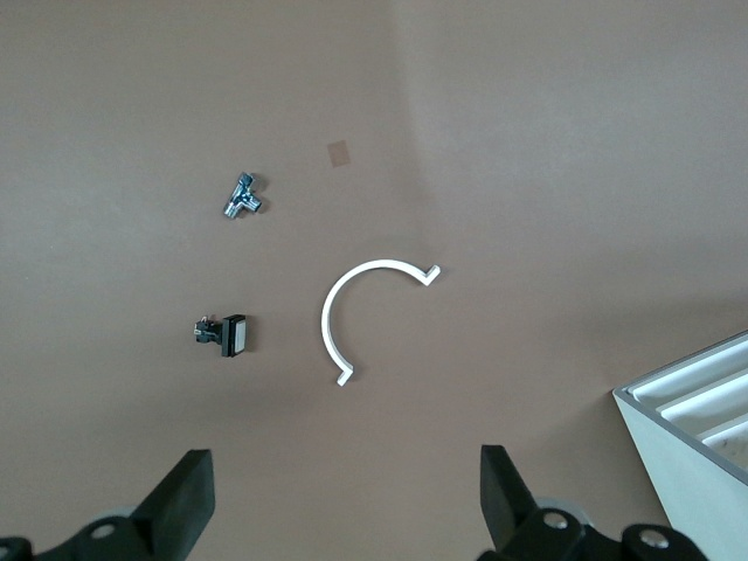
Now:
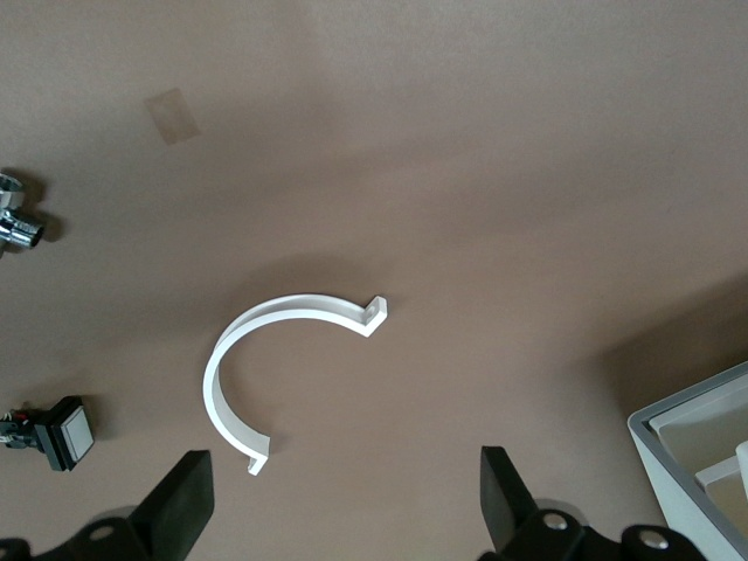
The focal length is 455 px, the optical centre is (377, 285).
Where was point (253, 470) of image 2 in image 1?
[340, 381]
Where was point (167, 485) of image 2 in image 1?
on the gripper
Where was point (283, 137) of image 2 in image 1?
[392, 167]
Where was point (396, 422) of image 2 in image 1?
[441, 366]
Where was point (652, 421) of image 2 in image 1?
[631, 390]
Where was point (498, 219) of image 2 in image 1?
[509, 223]
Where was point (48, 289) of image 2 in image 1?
[250, 240]
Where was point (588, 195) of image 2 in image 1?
[564, 214]
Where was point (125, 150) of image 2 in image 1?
[311, 168]
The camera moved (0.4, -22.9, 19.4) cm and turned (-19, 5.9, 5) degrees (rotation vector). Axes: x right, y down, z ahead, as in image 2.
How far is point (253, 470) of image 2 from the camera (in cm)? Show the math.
Same point in image 1: (340, 381)
Lens distortion: small
Without the rotation = (340, 381) rotated by (19, -5.9, -5) degrees = (295, 234)
Parallax in y = 234 - 470 = -236 px
Pixels from centre = 234 - 285 = -51 px
Depth = (focal length · move down - pixels from centre · move ahead) / parallax = (455 · (-22.9) - (-51) · 19.4) / (-236) = (-10419.5 - (-989.4)) / (-236) = -9430.1 / (-236) = 40.0 cm
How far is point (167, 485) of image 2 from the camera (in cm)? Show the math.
Same point in image 1: it moves with the camera, so can't triangulate
Estimated depth ≈ 12.5 cm
